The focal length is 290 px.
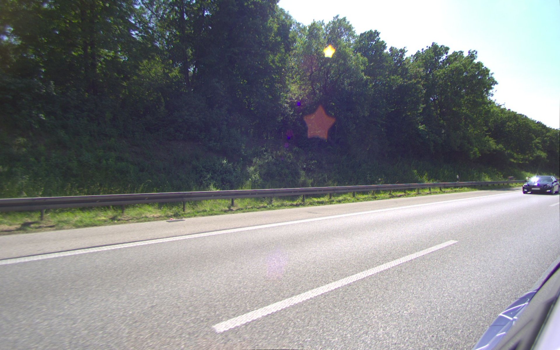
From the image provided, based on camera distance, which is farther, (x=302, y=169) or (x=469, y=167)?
(x=469, y=167)

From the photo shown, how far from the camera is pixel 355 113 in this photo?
26.0m

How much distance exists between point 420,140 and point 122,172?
106ft

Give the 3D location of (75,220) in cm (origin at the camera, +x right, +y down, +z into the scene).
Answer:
(-565, 131, 815)

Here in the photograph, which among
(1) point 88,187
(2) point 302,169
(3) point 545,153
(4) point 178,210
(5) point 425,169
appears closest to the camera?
(4) point 178,210

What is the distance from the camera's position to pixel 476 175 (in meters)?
38.8

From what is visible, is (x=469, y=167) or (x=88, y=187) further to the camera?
(x=469, y=167)

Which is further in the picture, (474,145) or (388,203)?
(474,145)

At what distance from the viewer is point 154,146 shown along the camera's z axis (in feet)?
53.4

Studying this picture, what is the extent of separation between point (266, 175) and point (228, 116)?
223 inches

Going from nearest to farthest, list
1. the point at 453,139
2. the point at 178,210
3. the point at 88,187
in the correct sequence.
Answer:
the point at 178,210 → the point at 88,187 → the point at 453,139

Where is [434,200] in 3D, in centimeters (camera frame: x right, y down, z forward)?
(873, 152, 1599)

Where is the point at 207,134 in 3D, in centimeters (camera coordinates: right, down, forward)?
(-455, -234, 1925)

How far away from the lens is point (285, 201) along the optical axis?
1335cm

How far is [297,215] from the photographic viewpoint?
1016 centimetres

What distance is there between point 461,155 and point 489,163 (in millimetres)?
11015

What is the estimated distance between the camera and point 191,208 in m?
10.6

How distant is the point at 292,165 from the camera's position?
2019 cm

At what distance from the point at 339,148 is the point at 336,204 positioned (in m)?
13.0

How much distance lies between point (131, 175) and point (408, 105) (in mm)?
28112

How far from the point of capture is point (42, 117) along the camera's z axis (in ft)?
44.4

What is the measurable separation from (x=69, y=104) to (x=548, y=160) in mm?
101909

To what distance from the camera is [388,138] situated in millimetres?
31302
